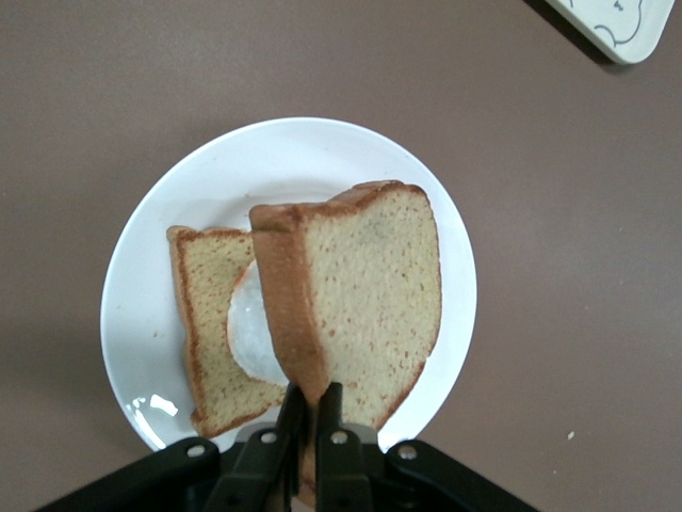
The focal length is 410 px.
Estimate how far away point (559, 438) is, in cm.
37.7
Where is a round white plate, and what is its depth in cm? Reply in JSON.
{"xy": [296, 159], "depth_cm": 23.4}
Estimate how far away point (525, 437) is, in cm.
36.1
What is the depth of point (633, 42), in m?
0.342
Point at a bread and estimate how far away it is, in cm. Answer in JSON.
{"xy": [348, 264], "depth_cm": 15.5}
